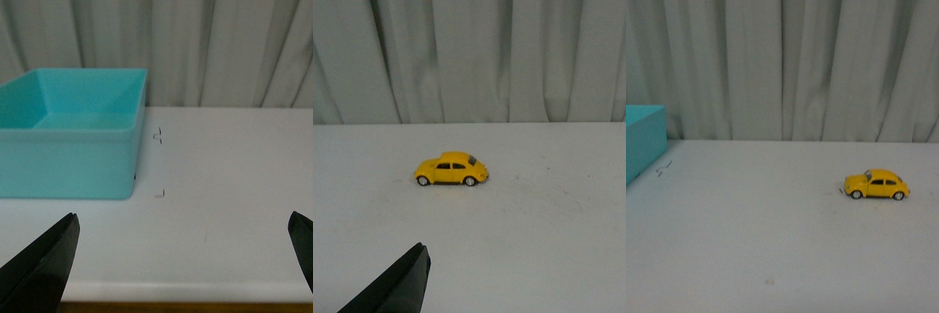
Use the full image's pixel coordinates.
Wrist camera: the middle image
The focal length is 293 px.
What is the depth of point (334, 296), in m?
0.347
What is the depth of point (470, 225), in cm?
43.9
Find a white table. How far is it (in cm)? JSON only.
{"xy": [583, 220], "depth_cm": 44.5}
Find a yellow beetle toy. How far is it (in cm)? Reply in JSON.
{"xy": [451, 171], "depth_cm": 45.4}
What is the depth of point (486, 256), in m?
0.391
